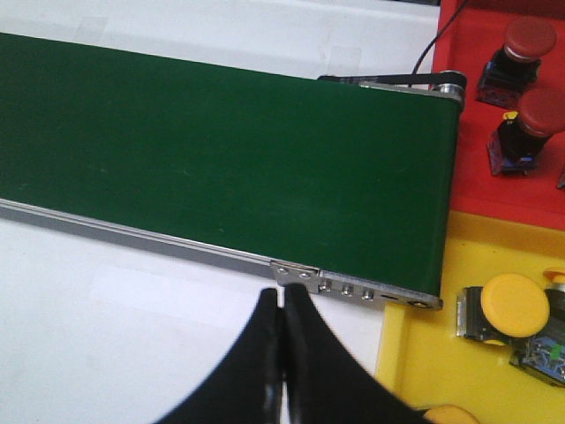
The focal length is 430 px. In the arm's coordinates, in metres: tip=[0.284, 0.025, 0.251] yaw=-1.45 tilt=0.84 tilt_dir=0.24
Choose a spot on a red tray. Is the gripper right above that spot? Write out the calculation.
Red tray: pixel (531, 199)
Spot straight below the gripper: (324, 376)
Gap right in the picture ~ 0.176 m
Gap up in the picture ~ 0.137 m
Picture right, in the arm's axes = (cos(yaw), sin(yaw)) = (cos(-1.45), sin(-1.45)) = (0.121, -0.993)
Picture up, in the arm's axes = (-sin(yaw), cos(yaw)) = (0.993, 0.121)
Move = gap right * picture right + gap up * picture up = 0.176 * (0.121, -0.993) + 0.137 * (0.993, 0.121) = (0.157, -0.158) m
Target = tip + move = (0.284, 0.025) + (0.157, -0.158) = (0.441, -0.133) m
Distance to move = sqrt(0.157**2 + (-0.158)**2) = 0.223 m
Lined up (within 0.02 m)? 0.223 >= 0.02, so no
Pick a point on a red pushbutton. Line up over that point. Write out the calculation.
Red pushbutton: pixel (540, 105)
Spot straight below the gripper: (324, 376)
Gap right in the picture ~ 0.163 m
Gap up in the picture ~ 0.169 m
Picture right, in the arm's axes = (cos(yaw), sin(yaw)) = (cos(-1.45), sin(-1.45)) = (0.121, -0.993)
Picture up, in the arm's axes = (-sin(yaw), cos(yaw)) = (0.993, 0.121)
Move = gap right * picture right + gap up * picture up = 0.163 * (0.121, -0.993) + 0.169 * (0.993, 0.121) = (0.188, -0.141) m
Target = tip + move = (0.284, 0.025) + (0.188, -0.141) = (0.472, -0.116) m
Distance to move = sqrt(0.188**2 + (-0.141)**2) = 0.235 m
Already lined up (within 0.02 m)? 0.235 >= 0.02, so no
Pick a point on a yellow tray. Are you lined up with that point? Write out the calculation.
Yellow tray: pixel (433, 367)
Spot straight below the gripper: (324, 376)
Gap right in the picture ~ 0.076 m
Gap up in the picture ~ 0.010 m
Picture right, in the arm's axes = (cos(yaw), sin(yaw)) = (cos(-1.45), sin(-1.45)) = (0.121, -0.993)
Picture up, in the arm's axes = (-sin(yaw), cos(yaw)) = (0.993, 0.121)
Move = gap right * picture right + gap up * picture up = 0.076 * (0.121, -0.993) + 0.010 * (0.993, 0.121) = (0.019, -0.074) m
Target = tip + move = (0.284, 0.025) + (0.019, -0.074) = (0.303, -0.049) m
Distance to move = sqrt(0.019**2 + (-0.074)**2) = 0.076 m
Lined up (within 0.02 m)? 0.076 >= 0.02, so no
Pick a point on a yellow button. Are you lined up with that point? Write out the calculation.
Yellow button: pixel (515, 304)
Spot straight below the gripper: (324, 376)
Gap right in the picture ~ 0.115 m
Gap up in the picture ~ 0.035 m
Picture right, in the arm's axes = (cos(yaw), sin(yaw)) = (cos(-1.45), sin(-1.45)) = (0.121, -0.993)
Picture up, in the arm's axes = (-sin(yaw), cos(yaw)) = (0.993, 0.121)
Move = gap right * picture right + gap up * picture up = 0.115 * (0.121, -0.993) + 0.035 * (0.993, 0.121) = (0.049, -0.110) m
Target = tip + move = (0.284, 0.025) + (0.049, -0.110) = (0.333, -0.085) m
Distance to move = sqrt(0.049**2 + (-0.110)**2) = 0.120 m
Lined up (within 0.02 m)? 0.120 >= 0.02, so no
